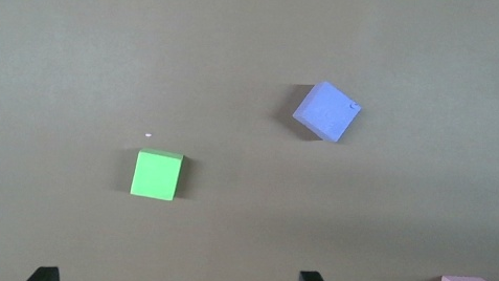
(1) Check whether the width of the light-blue cube located at (325, 111) is under 0.1m. (Y/N)
Solution: Y
(2) Does the green cube located at (158, 167) have a width larger than 0.041m? (Y/N)
Solution: Y
